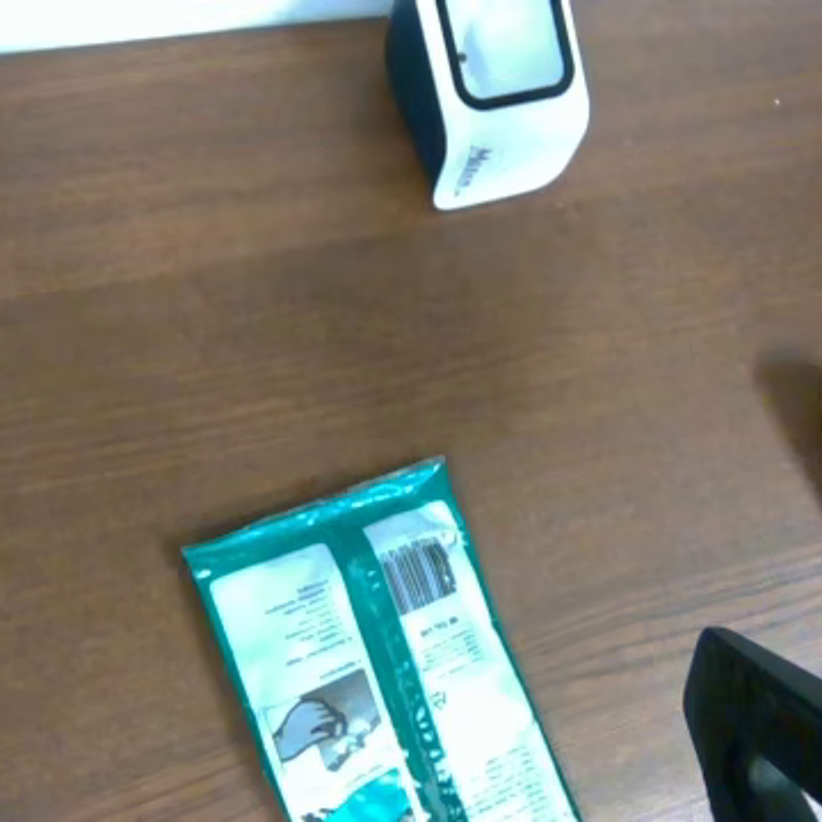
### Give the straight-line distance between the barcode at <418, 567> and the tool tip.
28.0 cm

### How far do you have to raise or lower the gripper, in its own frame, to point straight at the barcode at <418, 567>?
15.9 cm down

